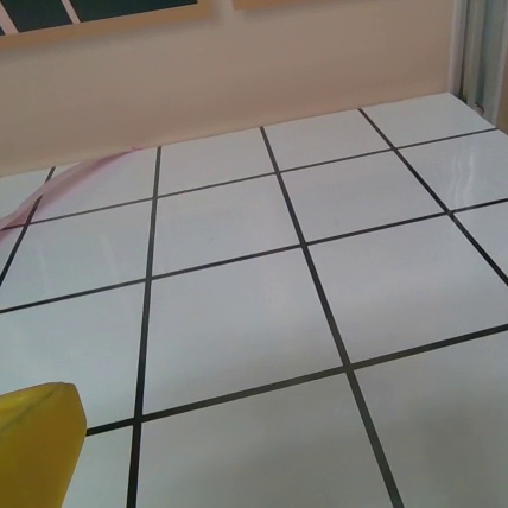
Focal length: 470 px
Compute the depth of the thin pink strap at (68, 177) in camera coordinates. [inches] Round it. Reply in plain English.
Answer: Somewhere near 16 inches.
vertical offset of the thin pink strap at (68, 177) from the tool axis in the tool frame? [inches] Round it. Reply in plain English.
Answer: The gripper should go 3 inches down.
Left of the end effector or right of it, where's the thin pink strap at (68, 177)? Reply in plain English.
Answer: Left, judging by the image.
